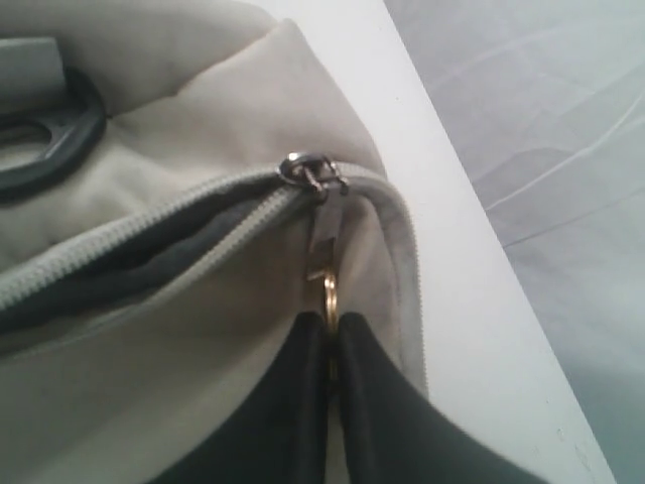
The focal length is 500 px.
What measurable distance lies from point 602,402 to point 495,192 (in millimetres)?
240

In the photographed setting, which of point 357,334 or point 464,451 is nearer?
point 464,451

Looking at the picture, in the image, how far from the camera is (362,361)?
92 millimetres

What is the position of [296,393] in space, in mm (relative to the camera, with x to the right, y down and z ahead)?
(-4, 29, 83)

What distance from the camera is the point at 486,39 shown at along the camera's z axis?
55.1cm

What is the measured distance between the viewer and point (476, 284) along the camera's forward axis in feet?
1.418

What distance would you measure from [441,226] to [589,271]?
0.571 feet

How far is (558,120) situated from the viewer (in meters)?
0.500

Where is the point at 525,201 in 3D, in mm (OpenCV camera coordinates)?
(220, -21, 541)

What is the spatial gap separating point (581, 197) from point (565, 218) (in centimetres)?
2.7

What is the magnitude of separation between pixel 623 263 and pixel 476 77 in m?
0.249

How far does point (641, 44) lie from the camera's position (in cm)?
43.2

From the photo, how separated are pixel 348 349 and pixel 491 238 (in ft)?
1.319

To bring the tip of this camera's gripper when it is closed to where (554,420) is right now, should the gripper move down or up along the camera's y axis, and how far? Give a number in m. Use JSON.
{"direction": "down", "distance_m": 0.130}

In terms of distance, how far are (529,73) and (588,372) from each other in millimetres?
311

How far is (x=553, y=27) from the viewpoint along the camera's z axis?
19.33 inches

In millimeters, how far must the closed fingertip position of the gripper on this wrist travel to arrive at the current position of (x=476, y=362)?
309

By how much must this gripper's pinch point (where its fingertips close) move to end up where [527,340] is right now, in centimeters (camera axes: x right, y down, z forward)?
(17.7, 7.0, 31.5)

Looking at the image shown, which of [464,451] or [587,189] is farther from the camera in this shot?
[587,189]

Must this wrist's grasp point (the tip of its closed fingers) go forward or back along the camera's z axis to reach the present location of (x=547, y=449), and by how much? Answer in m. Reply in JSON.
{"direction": "forward", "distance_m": 0.274}

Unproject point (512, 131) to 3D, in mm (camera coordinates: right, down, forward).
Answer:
(207, -96, 542)

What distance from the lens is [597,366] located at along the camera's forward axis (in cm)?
50.1

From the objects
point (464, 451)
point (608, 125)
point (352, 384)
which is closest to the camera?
point (464, 451)

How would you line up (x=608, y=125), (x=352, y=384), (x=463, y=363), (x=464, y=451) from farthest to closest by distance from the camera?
1. (x=608, y=125)
2. (x=463, y=363)
3. (x=352, y=384)
4. (x=464, y=451)

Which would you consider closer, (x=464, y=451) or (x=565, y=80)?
(x=464, y=451)

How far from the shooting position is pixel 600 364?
1.635 feet

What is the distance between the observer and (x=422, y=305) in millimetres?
391
